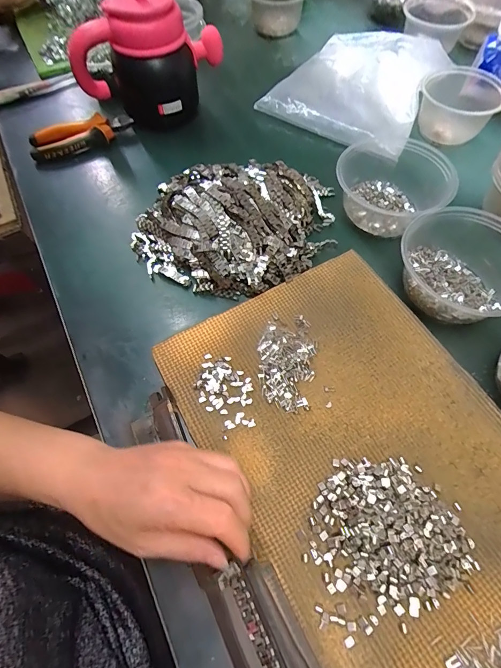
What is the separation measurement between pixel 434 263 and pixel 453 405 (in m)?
0.160

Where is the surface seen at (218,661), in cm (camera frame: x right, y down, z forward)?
(-2.3, 23.7, 25.5)

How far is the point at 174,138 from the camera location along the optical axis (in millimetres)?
539

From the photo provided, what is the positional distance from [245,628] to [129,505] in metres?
0.123

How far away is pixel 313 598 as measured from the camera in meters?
0.268

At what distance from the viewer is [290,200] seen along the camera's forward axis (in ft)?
1.383

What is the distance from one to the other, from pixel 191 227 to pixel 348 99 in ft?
1.166

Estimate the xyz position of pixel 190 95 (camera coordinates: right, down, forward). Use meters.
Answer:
(-0.089, -0.355, 0.525)

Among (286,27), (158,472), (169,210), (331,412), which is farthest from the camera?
(286,27)

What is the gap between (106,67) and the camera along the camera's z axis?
1.793 feet

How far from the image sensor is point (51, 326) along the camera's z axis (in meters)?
1.152

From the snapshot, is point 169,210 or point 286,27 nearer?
point 169,210

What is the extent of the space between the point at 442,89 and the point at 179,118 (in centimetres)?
42.0

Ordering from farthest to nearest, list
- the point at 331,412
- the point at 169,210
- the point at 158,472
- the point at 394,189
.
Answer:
1. the point at 394,189
2. the point at 169,210
3. the point at 331,412
4. the point at 158,472

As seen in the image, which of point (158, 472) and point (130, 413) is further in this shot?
point (130, 413)

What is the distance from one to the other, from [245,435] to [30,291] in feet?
4.257

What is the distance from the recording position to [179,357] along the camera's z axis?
0.360m

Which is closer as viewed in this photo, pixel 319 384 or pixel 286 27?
pixel 319 384

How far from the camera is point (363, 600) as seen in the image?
26.6 cm

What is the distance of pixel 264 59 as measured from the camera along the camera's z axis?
624 millimetres

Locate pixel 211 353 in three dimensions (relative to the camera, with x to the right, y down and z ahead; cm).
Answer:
(-4.0, 2.0, 36.1)

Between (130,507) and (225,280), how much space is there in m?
0.244

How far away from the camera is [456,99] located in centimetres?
57.8
